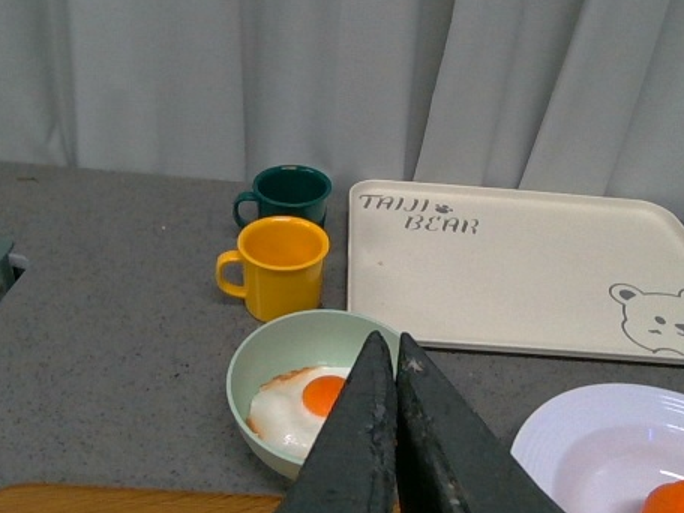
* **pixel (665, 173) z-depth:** 69.0 centimetres
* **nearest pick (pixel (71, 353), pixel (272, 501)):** Pixel (272, 501)
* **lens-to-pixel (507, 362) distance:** 50.2 centimetres
